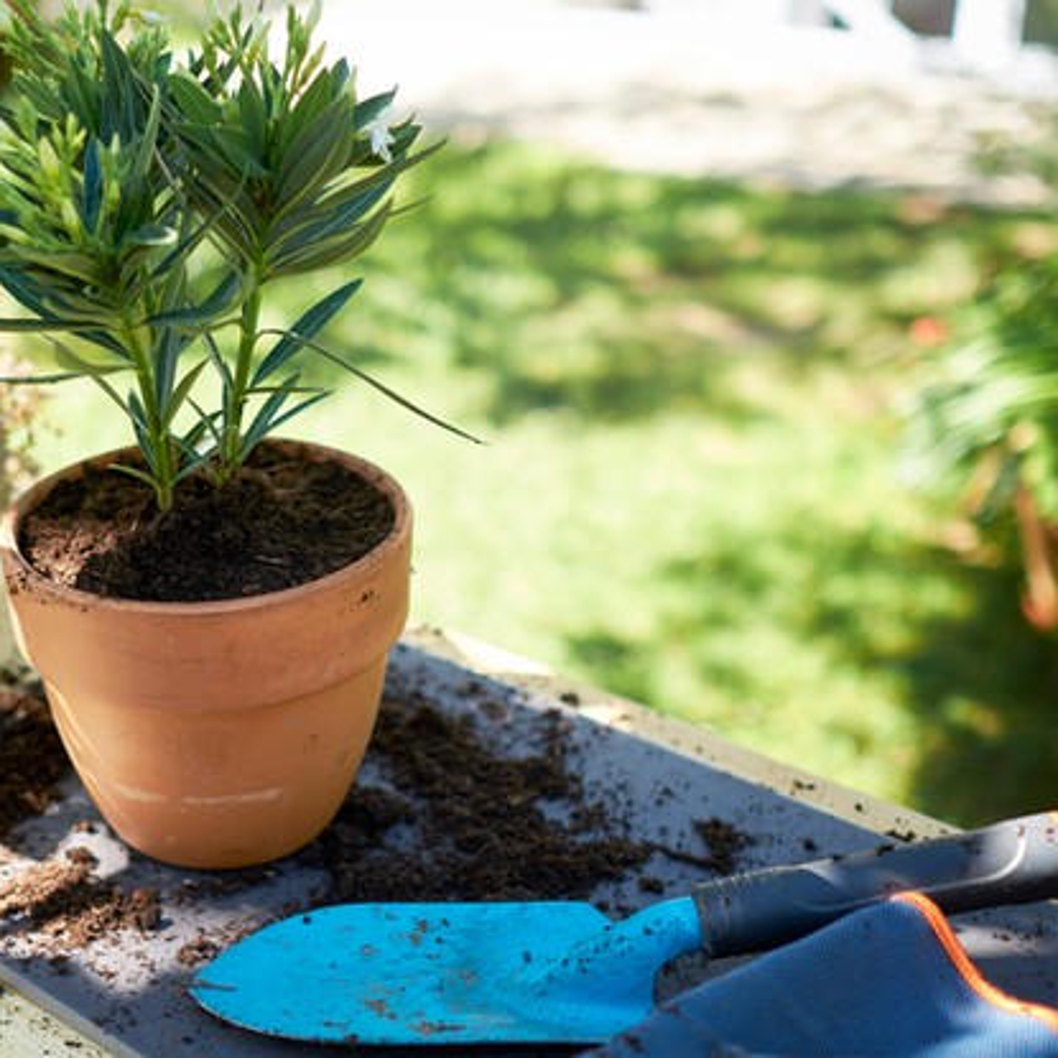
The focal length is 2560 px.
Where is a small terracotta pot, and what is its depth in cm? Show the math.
Location: (215, 692)
Endpoints: (52, 702), (383, 681)
Size in the image = √((383 − 52)² + (702 − 681)²) = 332 px
Real size ≈ 12.4 cm
Distance = focal length × real size / size in the image = 2560 × 12.4 / 332 = 95.6 cm
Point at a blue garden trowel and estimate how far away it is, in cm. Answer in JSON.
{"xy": [590, 949], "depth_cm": 89.6}
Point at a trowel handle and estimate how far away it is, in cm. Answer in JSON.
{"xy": [911, 870], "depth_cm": 88.9}
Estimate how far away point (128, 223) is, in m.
0.90
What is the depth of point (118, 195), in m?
0.88
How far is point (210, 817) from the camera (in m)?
0.98
